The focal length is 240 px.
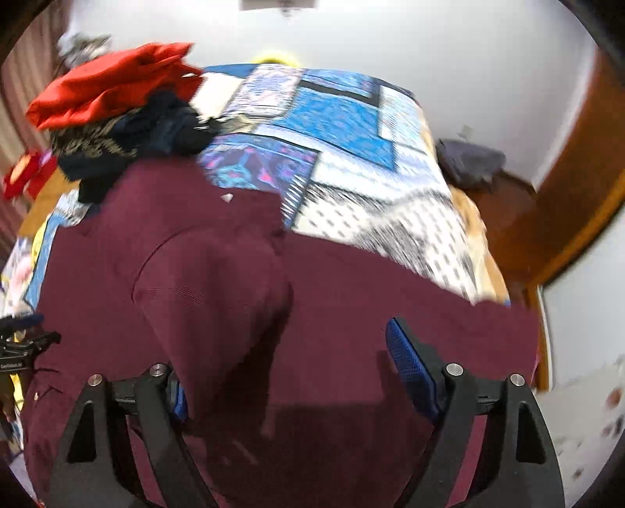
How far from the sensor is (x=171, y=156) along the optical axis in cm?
29.4

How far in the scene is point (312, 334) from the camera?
167mm

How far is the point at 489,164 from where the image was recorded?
1.022m

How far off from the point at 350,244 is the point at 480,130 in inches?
65.37

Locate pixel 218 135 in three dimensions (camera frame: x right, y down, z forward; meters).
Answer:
(-0.156, -0.224, 0.378)

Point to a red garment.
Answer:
(109, 83)

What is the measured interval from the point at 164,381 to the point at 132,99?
0.323 m

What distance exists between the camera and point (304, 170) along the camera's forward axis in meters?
0.350

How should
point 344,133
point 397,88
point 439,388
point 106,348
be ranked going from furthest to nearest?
1. point 397,88
2. point 344,133
3. point 106,348
4. point 439,388

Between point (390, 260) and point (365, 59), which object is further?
point (365, 59)

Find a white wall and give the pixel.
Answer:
(429, 47)

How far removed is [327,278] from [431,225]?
14.6 cm

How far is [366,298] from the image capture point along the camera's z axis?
0.187 m

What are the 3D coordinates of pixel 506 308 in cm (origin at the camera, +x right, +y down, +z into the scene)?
(17.7, 4.4, 15.4)

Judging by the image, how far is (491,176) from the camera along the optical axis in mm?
1070

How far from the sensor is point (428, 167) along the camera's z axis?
0.443m

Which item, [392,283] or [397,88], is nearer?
[392,283]

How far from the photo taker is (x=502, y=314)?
152mm

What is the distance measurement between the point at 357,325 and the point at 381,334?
0.064 feet
